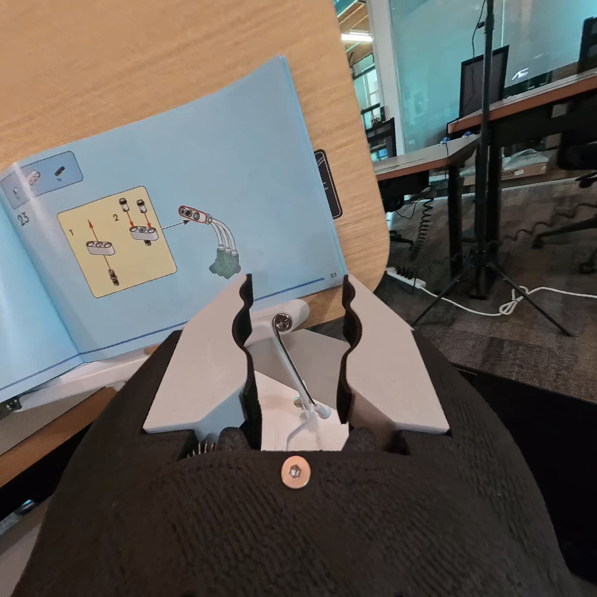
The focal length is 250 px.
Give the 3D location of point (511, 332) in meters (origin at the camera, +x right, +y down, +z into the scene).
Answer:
(0.968, 0.154, 1.141)

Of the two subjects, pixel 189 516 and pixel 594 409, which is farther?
pixel 594 409

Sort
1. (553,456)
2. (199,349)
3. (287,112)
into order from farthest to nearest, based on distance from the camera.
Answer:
(553,456)
(287,112)
(199,349)

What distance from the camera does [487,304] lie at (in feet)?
4.38

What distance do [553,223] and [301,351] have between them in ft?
7.92

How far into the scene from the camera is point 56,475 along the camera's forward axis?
327 millimetres

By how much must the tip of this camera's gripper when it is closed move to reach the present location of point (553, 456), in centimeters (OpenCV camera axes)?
(17.2, 12.0, 1.5)

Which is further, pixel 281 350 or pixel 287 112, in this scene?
pixel 281 350

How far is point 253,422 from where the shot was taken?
279 millimetres

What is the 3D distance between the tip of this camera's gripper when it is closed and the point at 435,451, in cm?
11.2

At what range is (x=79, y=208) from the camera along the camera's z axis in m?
0.15

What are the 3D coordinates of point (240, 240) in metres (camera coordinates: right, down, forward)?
(-0.035, -0.035, 0.152)

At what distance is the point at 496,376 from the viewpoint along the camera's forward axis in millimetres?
189

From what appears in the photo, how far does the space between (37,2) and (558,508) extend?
17.23 inches

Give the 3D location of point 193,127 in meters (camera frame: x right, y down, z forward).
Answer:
(-0.059, -0.096, 0.141)

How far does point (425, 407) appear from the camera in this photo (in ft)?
0.22

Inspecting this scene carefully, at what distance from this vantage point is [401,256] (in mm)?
2091

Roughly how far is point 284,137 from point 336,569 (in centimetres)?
16.8

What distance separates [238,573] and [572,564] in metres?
0.24

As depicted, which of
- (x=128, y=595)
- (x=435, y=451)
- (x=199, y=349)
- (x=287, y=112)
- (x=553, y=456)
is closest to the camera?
(x=128, y=595)

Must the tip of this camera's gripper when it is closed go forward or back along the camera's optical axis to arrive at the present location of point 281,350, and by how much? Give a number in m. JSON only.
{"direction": "forward", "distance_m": 0.052}

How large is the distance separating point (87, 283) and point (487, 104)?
1.26m

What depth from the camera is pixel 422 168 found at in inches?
44.69

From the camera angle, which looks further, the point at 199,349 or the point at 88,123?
the point at 88,123

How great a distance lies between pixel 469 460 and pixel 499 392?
0.18 metres

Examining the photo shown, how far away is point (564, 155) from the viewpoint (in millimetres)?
1315

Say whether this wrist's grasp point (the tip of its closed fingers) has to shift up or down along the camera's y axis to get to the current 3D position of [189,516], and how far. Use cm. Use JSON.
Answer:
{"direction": "down", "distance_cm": 5.2}
